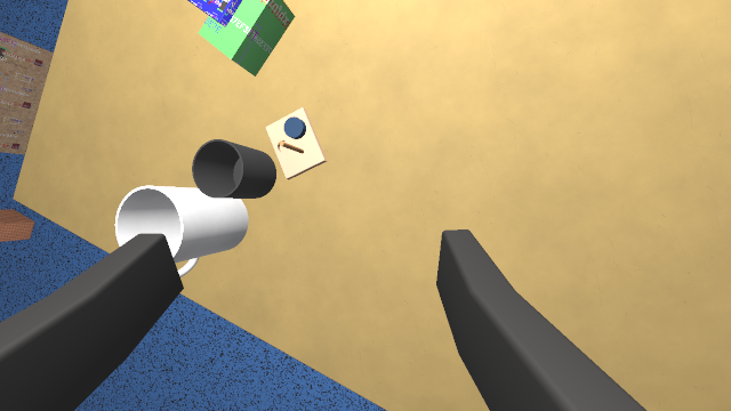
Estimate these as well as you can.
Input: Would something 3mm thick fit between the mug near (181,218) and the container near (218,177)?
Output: yes
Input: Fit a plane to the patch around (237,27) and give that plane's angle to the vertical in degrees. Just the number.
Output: 90
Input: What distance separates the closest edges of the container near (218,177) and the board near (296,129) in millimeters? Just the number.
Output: 11
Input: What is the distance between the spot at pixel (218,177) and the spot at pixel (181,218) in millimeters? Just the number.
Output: 94
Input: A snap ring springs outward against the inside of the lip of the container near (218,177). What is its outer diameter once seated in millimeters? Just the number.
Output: 63
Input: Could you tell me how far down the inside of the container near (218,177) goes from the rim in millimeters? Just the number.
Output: 71
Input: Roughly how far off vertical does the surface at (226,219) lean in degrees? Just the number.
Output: 0
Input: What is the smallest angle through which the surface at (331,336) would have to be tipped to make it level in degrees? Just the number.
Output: 0
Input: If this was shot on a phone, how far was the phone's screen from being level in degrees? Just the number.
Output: 12
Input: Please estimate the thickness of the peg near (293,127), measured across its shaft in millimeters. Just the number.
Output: 26
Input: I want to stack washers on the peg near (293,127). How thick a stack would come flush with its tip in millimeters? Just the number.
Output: 10
